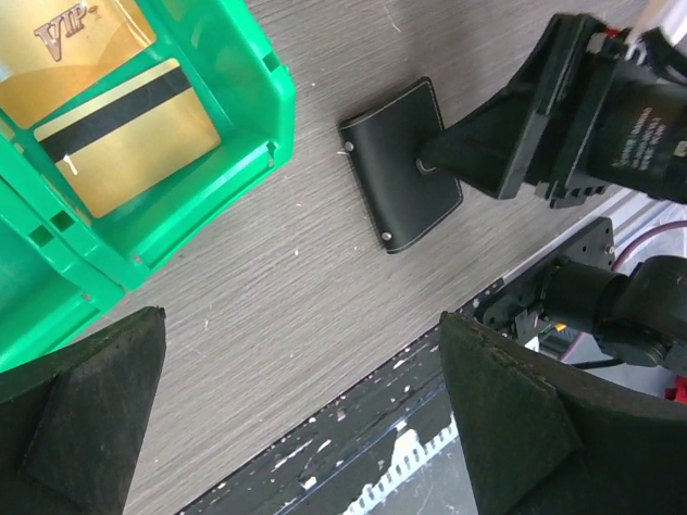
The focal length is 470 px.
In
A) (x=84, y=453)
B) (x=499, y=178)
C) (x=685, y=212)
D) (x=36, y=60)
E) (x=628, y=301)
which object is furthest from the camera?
(x=685, y=212)

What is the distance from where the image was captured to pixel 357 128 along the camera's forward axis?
319 millimetres

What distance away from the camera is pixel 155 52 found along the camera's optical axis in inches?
9.76

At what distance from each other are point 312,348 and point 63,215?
214mm

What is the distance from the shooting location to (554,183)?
0.895ft

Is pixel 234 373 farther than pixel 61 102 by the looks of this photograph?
Yes

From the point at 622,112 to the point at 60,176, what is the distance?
0.970 feet

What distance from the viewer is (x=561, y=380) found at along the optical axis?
0.09 metres

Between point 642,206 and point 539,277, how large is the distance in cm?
19.6

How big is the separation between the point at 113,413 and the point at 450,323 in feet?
0.31

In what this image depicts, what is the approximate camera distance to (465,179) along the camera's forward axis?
31.0 cm

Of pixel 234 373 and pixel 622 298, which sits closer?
pixel 234 373

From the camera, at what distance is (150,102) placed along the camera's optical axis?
251 mm

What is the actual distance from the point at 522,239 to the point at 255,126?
0.992 ft

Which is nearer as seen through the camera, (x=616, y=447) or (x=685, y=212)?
(x=616, y=447)

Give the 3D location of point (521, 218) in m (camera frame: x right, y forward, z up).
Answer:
(0.165, 0.451, 0.036)

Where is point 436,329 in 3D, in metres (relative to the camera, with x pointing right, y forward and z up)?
(0.081, 0.423, -0.064)

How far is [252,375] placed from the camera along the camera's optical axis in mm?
331

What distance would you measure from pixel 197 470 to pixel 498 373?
28.6 centimetres

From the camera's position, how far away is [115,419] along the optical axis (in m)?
0.11

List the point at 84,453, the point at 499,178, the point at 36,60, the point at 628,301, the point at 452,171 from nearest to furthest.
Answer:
the point at 84,453 < the point at 36,60 < the point at 499,178 < the point at 452,171 < the point at 628,301

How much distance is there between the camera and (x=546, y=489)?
86 mm

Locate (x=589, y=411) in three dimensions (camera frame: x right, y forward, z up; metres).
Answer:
(0.037, 0.073, -0.023)
